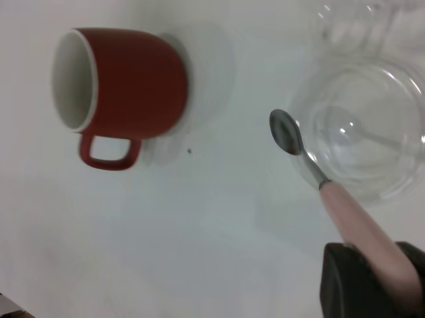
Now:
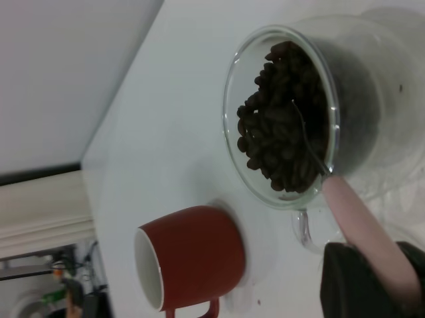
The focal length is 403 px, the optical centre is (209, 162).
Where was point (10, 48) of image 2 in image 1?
out of view
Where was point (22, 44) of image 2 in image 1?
out of view
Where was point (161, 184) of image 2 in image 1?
[86, 18]
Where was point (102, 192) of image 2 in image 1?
out of view
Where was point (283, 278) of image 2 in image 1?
[230, 123]
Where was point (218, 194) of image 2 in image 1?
[168, 29]
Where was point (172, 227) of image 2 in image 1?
[118, 40]
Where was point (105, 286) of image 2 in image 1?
out of view
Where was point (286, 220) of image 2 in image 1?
[255, 57]
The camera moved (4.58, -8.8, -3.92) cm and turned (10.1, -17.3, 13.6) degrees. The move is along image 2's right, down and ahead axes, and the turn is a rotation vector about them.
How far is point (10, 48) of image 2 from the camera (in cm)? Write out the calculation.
In image 1: out of view, so can't triangulate
Depth ≈ 49.2 cm
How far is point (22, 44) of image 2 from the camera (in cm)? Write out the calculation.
In image 1: out of view, so can't triangulate
Depth ≈ 49.0 cm
